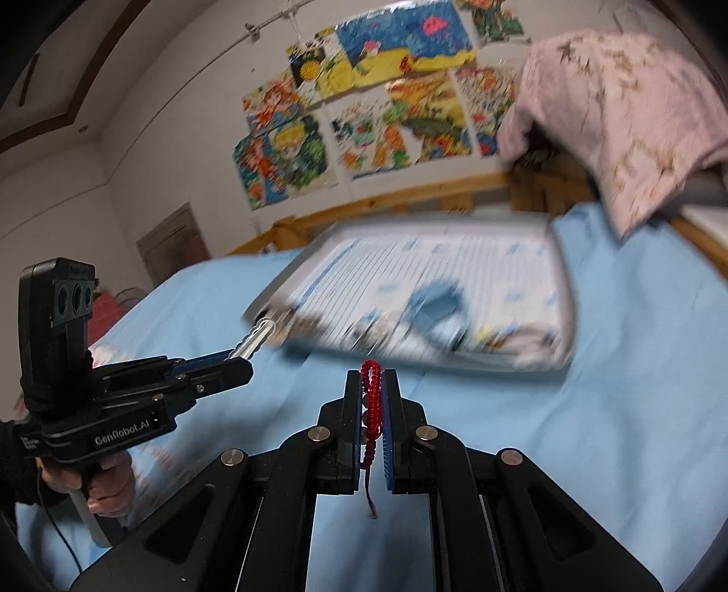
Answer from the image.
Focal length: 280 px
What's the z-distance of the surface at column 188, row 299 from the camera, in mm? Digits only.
405
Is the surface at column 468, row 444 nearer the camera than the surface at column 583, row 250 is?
yes
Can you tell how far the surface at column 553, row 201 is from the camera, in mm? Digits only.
693
